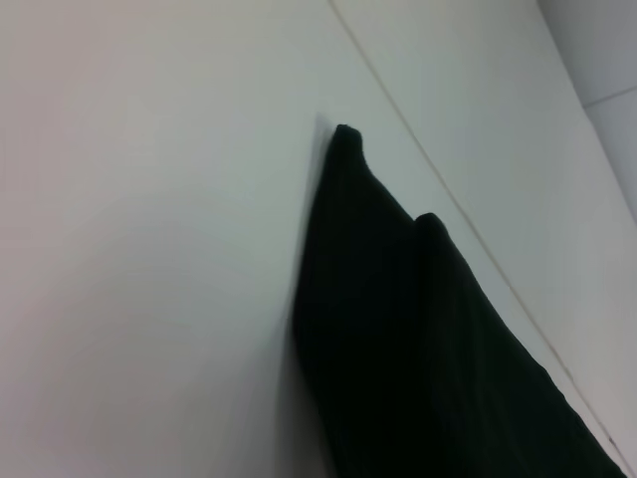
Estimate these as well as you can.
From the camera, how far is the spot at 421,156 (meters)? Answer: About 0.346 metres
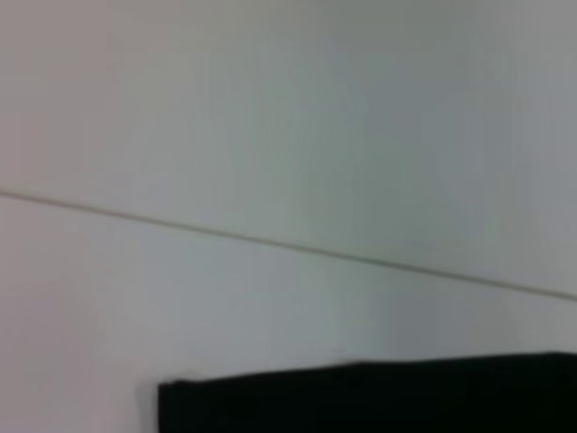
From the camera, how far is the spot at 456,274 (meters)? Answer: About 0.365 metres
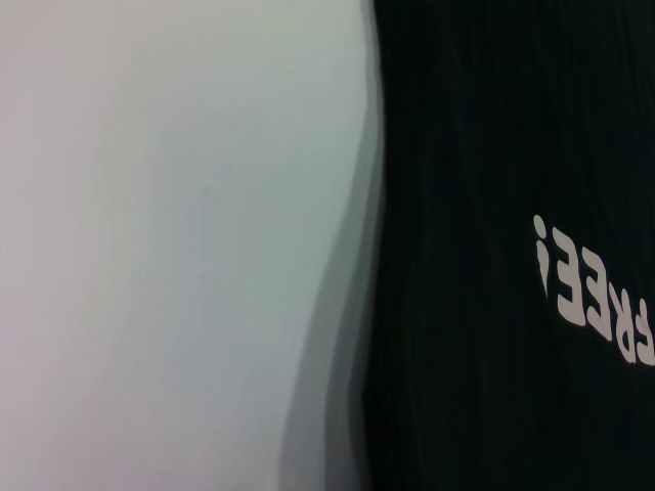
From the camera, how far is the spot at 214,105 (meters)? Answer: About 0.191 metres
